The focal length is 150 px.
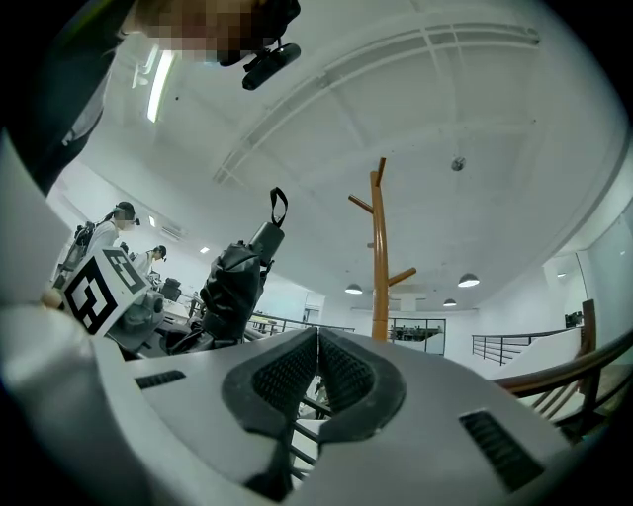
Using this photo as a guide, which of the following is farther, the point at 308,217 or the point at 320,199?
the point at 308,217

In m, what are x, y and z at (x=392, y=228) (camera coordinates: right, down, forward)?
(1.748, -0.576, 3.291)

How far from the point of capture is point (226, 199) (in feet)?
10.219

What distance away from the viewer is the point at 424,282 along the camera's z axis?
4.904 m

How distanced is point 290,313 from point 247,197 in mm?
4543

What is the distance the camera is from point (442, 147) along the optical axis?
1.500m

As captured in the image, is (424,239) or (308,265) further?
(308,265)

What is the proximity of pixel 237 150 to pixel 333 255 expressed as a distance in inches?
147.66

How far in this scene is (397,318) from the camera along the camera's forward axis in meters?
5.834

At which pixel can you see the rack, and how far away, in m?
(378, 260), 0.325 m

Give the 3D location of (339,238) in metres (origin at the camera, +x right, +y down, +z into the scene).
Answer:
(0.593, -0.395, 4.012)

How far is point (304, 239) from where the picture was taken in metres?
4.317

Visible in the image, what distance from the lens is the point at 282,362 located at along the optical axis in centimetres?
6.5

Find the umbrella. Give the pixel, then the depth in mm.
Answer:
(234,281), 130 mm

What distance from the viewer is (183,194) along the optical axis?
115.97 inches

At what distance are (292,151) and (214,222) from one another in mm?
3028

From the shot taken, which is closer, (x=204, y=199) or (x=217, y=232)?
(x=204, y=199)

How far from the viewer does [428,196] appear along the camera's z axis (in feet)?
7.518

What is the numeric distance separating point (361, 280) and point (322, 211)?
3.555 metres
